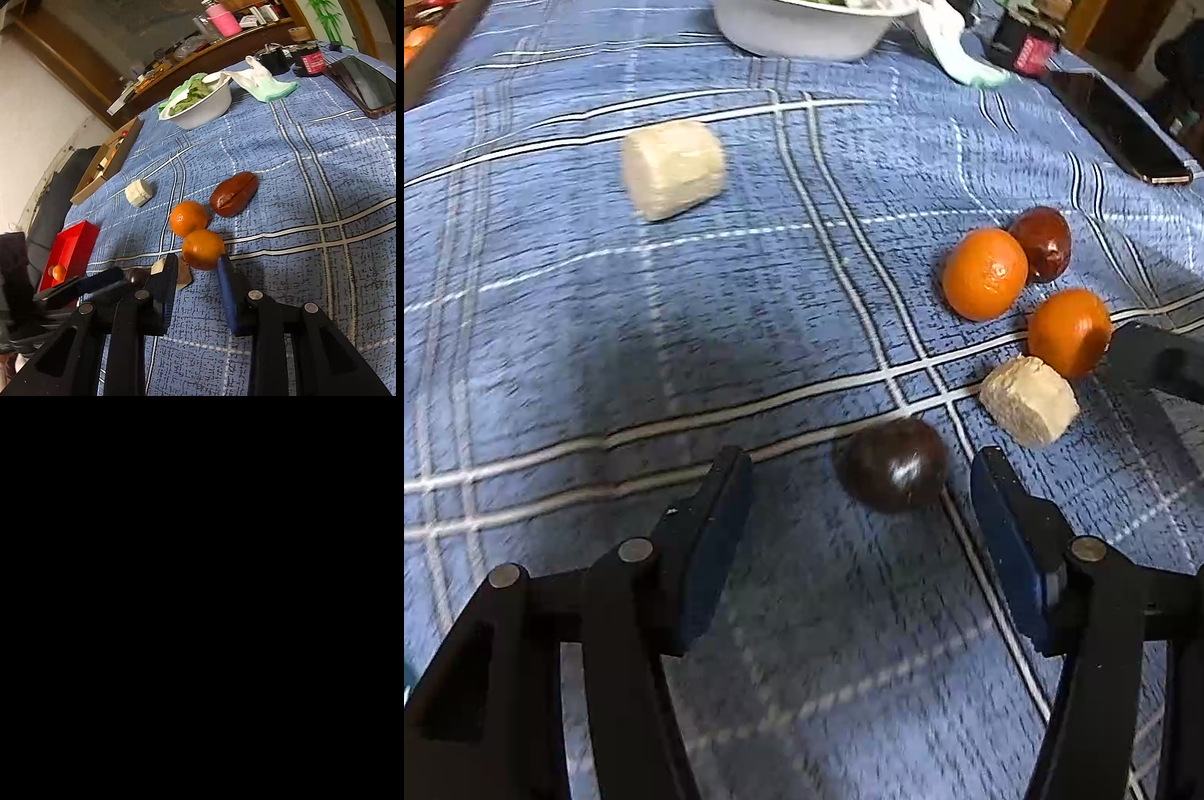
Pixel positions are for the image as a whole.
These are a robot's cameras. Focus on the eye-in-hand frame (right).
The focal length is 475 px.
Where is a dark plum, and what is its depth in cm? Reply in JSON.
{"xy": [892, 465], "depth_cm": 12.0}
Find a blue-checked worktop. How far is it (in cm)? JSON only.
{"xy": [556, 353], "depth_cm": 12.8}
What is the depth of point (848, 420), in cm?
14.3
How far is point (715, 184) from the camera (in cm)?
16.8
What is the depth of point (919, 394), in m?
0.155
